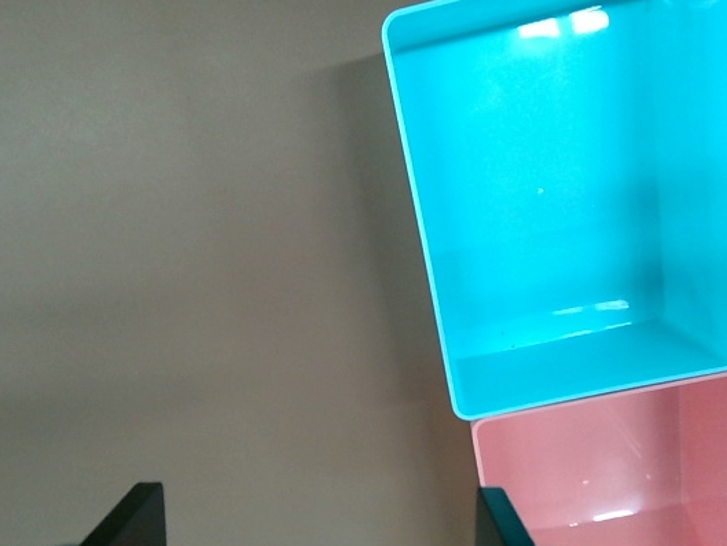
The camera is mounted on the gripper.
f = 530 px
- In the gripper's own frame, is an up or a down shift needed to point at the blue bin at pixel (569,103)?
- Up.
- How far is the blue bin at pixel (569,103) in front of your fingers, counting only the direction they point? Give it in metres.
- 0.333 metres.
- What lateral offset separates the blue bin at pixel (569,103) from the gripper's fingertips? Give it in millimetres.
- Right 201 millimetres.
